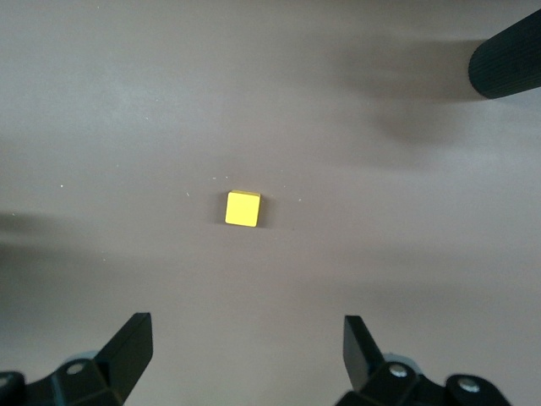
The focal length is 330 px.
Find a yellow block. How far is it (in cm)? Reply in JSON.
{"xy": [243, 203], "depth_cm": 51.6}
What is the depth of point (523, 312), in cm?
58.9
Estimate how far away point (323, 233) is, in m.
0.571
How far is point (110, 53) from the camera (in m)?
0.531
